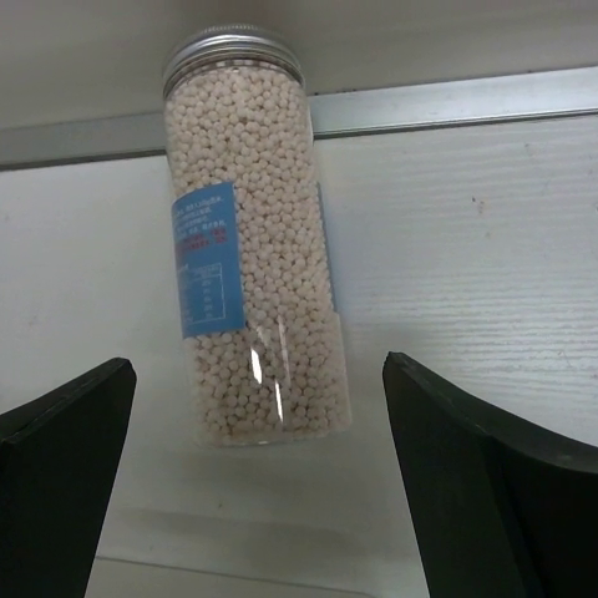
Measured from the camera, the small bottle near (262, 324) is 16 centimeters away.
